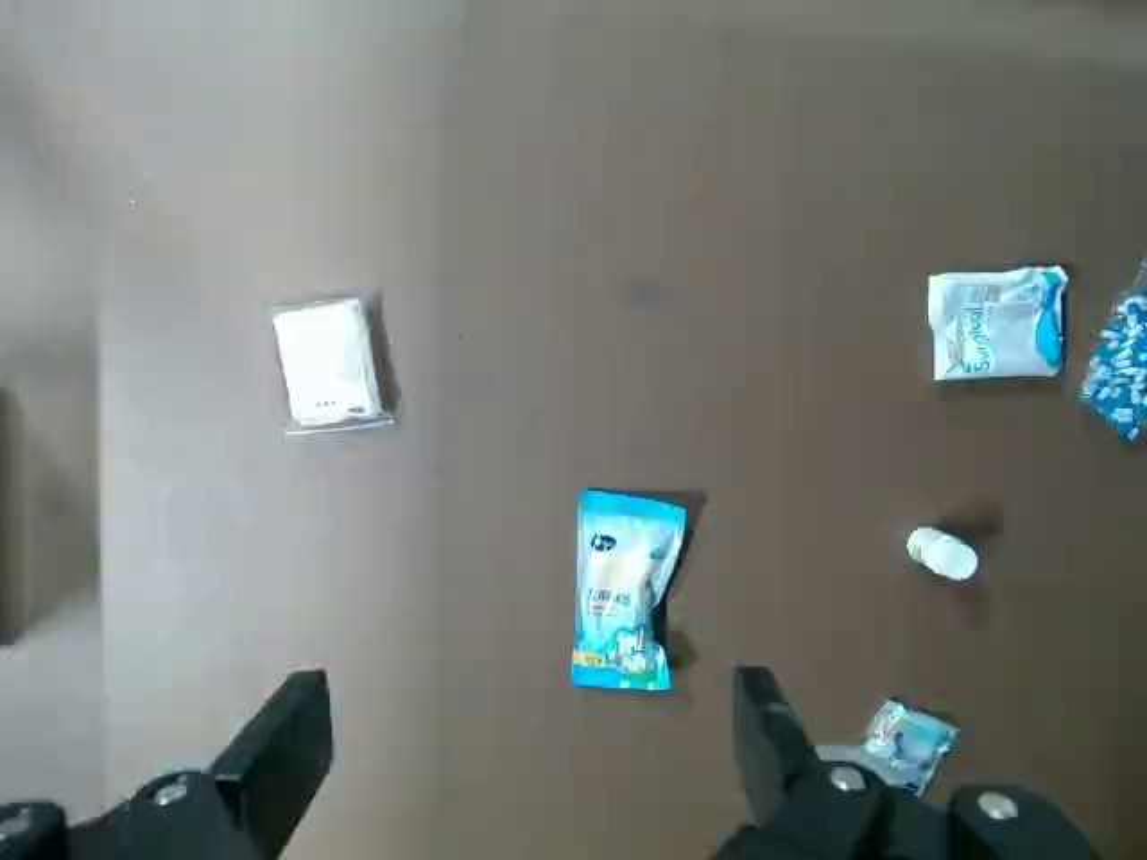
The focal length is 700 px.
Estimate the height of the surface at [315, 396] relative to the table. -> approximately 0.9 inches
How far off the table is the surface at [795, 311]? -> approximately 0.0 inches
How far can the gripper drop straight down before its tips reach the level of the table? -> approximately 17.8 inches
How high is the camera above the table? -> approximately 23.6 inches
